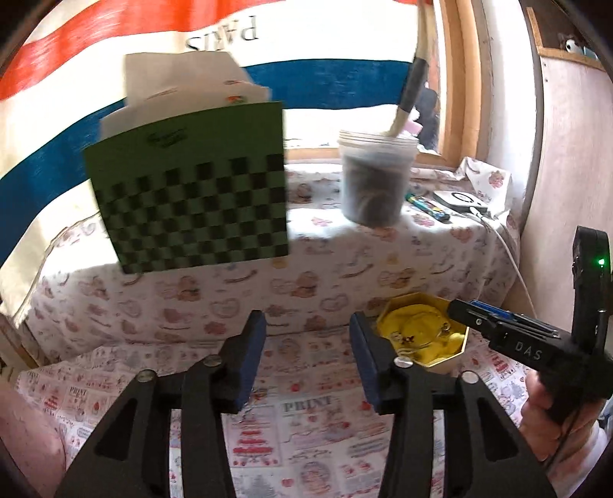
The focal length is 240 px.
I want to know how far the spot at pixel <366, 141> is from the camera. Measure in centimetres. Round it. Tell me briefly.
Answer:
In this image, the depth of the spot at pixel <366, 141> is roughly 20cm.
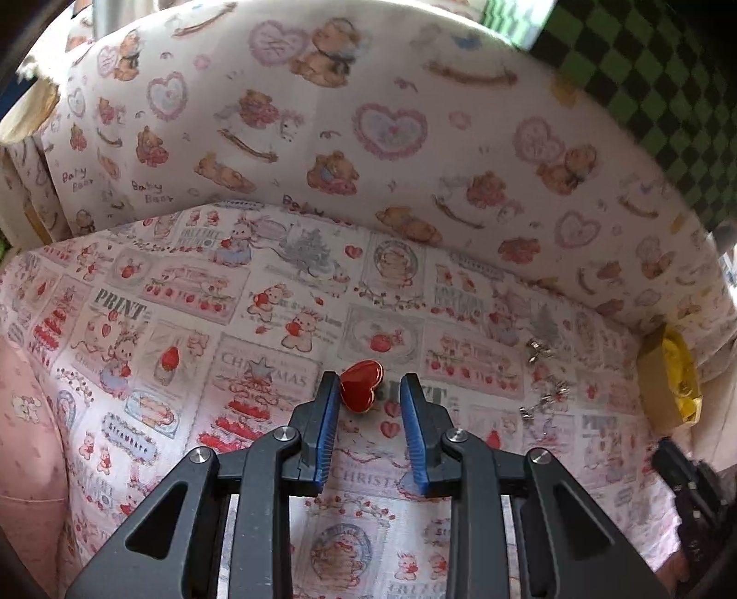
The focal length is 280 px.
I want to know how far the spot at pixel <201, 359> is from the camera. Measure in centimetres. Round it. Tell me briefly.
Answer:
In this image, the depth of the spot at pixel <201, 359> is roughly 12cm.
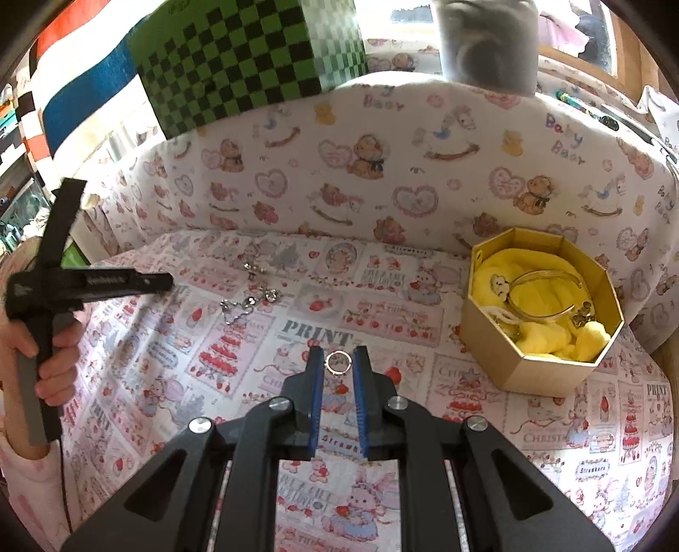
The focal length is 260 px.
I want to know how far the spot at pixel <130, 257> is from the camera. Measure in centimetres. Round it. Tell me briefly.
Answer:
In this image, the depth of the spot at pixel <130, 257> is roughly 34cm.
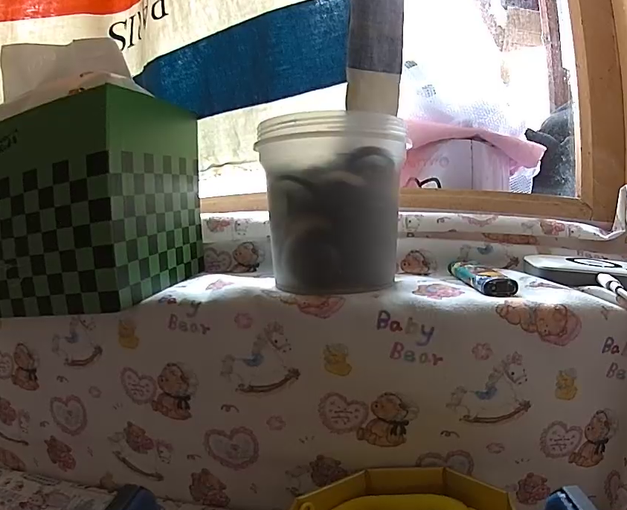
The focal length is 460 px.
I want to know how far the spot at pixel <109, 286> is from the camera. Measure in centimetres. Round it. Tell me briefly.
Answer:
In this image, the depth of the spot at pixel <109, 286> is roughly 24cm.
